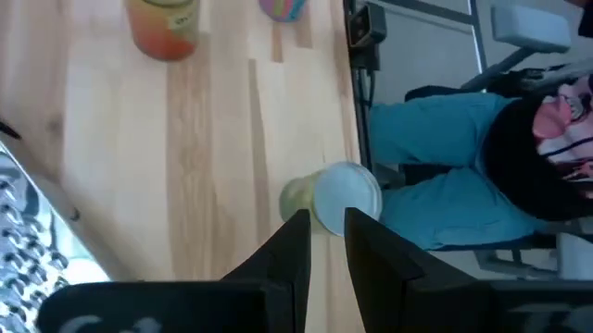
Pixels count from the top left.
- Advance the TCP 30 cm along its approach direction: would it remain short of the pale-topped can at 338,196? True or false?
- False
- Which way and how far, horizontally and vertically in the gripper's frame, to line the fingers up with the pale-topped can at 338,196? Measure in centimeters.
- 2.5 cm right, 6.1 cm down
